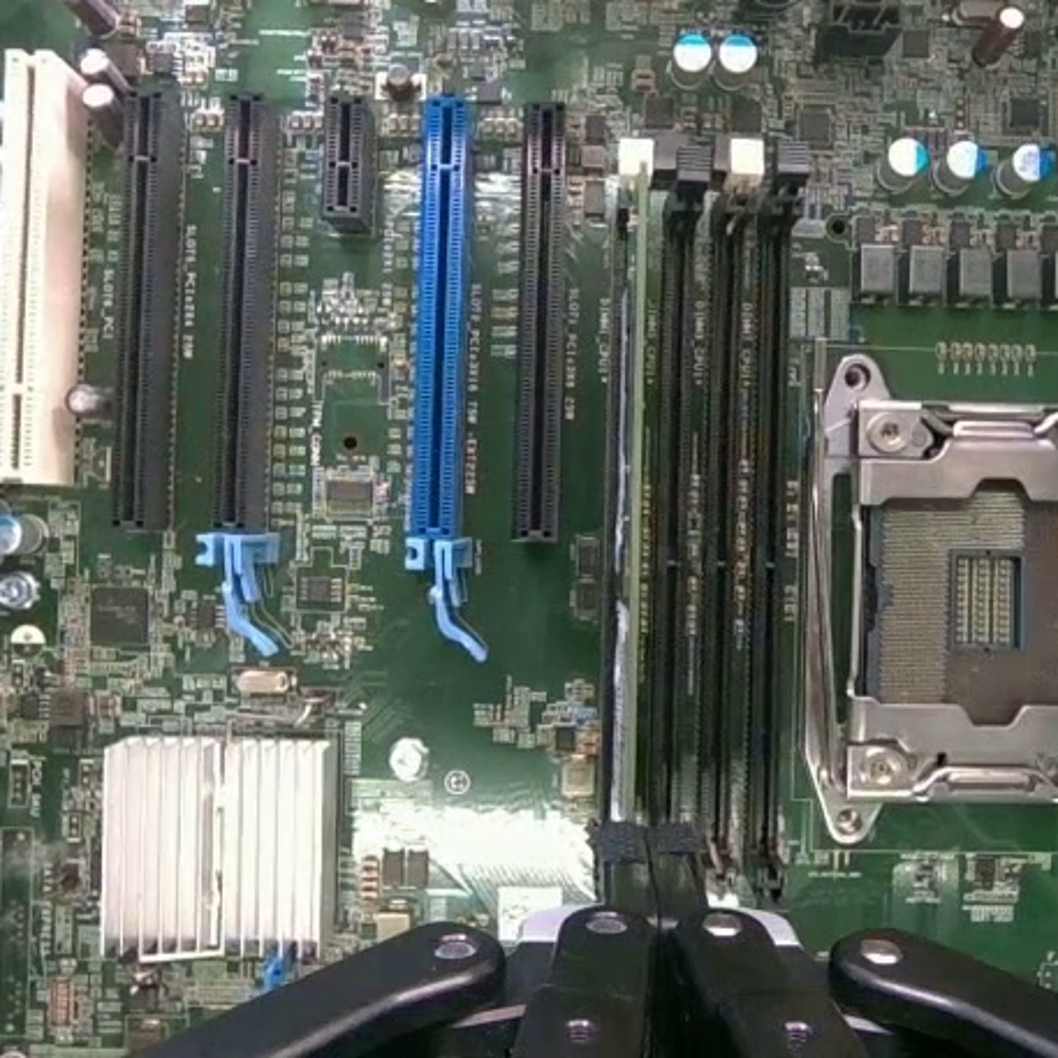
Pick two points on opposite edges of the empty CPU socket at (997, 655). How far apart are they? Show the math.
Physical size ≈ 8.3 cm
Edge pixels: (997, 403), (997, 799)
Size in the image = 799 - 403 = 396 px
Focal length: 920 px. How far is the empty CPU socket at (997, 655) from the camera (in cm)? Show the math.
Distance from the camera = focal length * physical size / size in the image = 920 * 8.3 / 396 = 19.3 cm
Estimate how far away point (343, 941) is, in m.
0.190
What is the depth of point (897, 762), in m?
0.190
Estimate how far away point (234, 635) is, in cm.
19.1
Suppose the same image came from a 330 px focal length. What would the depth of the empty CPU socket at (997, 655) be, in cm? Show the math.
Distance from the camera = focal length * physical size / size in the image = 330 * 8.3 / 396 = 6.9 cm
